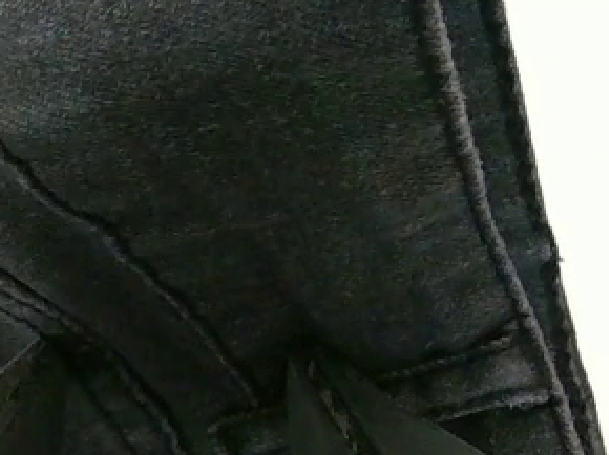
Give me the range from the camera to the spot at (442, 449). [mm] 95 millimeters.
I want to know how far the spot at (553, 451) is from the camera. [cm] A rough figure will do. 14 centimeters.
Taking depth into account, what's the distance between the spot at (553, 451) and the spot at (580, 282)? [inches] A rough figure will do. 1 inch.
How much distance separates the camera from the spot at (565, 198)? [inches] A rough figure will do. 5 inches.
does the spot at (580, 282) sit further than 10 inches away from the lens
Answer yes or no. No.
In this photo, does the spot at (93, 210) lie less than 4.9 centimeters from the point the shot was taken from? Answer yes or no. No.
